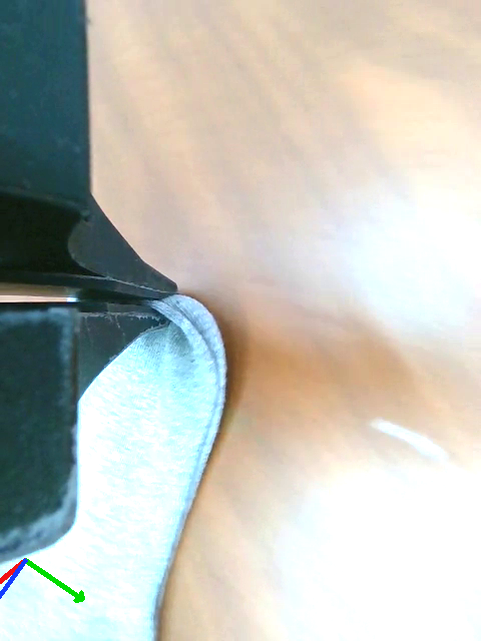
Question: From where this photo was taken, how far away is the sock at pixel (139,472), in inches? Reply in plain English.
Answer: I'd estimate 5.8 in.

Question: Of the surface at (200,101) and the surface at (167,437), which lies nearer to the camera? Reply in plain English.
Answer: The surface at (167,437), I think.

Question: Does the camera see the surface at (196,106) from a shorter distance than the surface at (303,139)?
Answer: nope

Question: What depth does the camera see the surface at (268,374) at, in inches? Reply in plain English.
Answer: About 5.1 in from the camera.

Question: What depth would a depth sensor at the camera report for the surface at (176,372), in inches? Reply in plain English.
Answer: The depth is 5.6 in.

